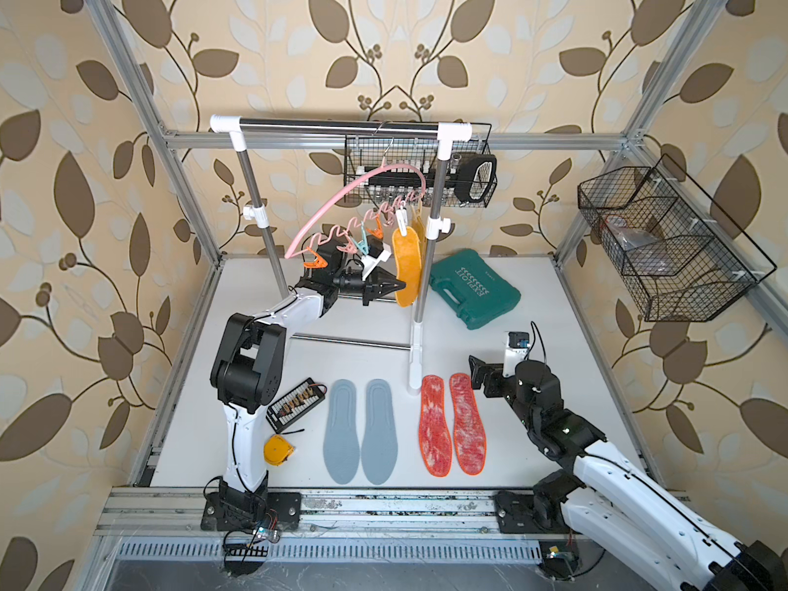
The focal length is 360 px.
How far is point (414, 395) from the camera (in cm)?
91.6
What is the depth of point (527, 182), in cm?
104.8
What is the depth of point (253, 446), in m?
0.616
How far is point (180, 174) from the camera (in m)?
1.009
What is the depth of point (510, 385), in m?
0.704
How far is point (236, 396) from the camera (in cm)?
55.8
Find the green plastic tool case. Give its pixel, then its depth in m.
(465, 280), 1.099 m
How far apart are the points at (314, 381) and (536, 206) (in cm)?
83.3
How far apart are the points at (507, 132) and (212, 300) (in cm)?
96.9
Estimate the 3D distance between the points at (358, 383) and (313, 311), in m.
0.318
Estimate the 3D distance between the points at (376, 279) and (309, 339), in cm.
29.5
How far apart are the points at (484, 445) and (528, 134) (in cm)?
77.8
